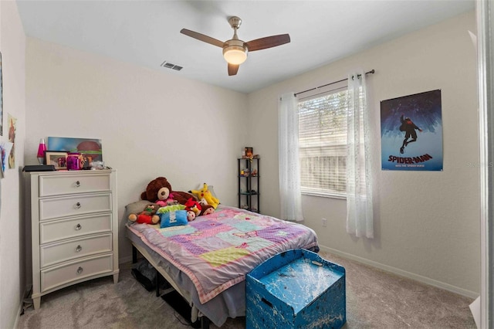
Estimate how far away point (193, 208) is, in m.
3.064
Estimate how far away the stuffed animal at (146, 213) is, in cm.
267.2
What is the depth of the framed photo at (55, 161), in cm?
234.6
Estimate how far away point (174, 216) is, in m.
2.625
